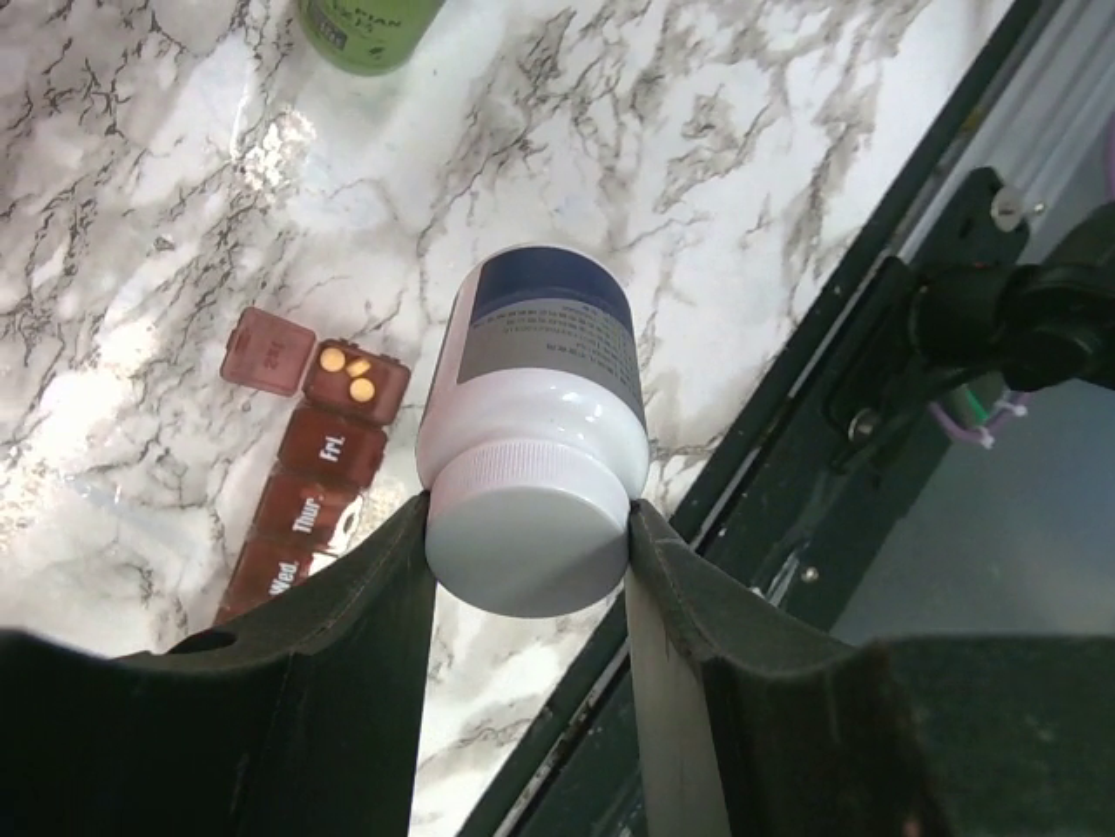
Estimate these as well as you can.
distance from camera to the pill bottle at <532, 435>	0.13 metres.
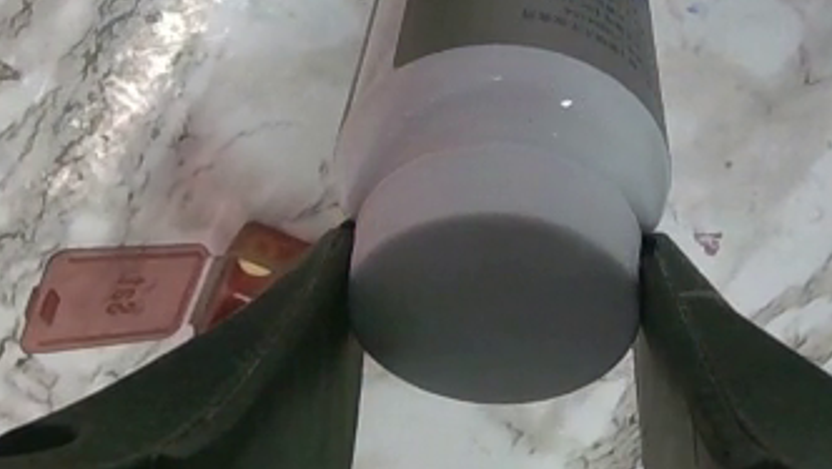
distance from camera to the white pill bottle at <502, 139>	0.13 metres.
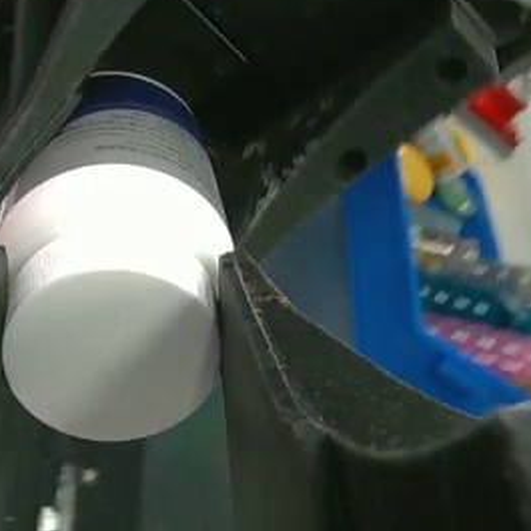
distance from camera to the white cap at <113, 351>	0.13 metres.
